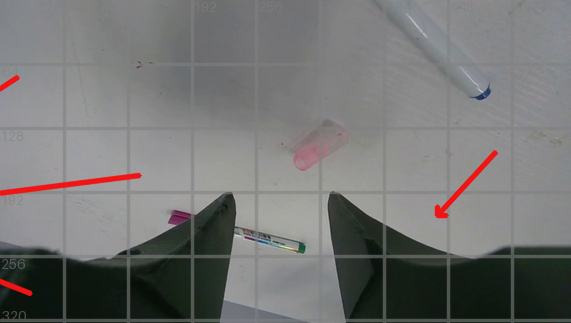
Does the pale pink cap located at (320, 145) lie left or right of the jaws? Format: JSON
{"answer": "right"}
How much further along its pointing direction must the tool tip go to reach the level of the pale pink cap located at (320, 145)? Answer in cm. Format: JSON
{"answer_cm": 4.7}
